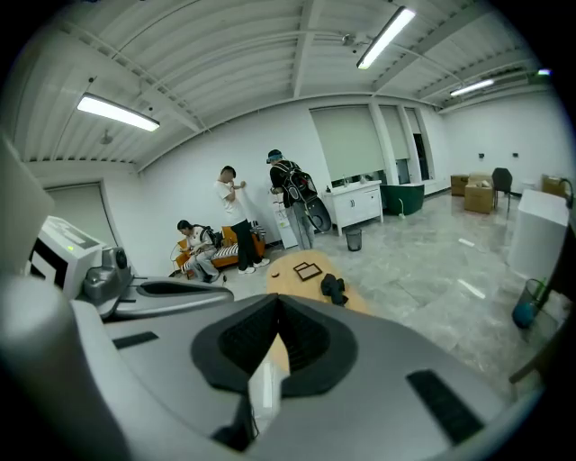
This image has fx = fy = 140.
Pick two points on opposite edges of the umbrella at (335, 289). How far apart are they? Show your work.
Actual size ≈ 13.8 cm
Endpoints: (320, 282), (344, 294)
Size in the image = √((344 - 320)² + (294 - 282)²) = 27 px
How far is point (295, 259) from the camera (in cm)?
113.7
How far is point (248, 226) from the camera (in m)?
1.99
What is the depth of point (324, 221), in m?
1.48
